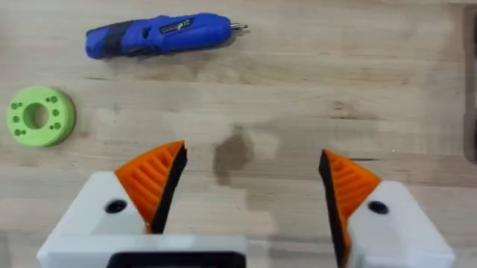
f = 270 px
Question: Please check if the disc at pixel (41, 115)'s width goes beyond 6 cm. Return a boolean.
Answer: True

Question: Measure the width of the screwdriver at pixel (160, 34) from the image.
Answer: About 5.3 cm

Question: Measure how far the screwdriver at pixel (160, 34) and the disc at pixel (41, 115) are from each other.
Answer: About 21.9 cm

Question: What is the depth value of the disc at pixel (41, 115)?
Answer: About 40.4 cm

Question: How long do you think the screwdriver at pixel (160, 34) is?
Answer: About 22.9 cm

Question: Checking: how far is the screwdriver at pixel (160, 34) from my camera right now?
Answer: About 36.9 cm

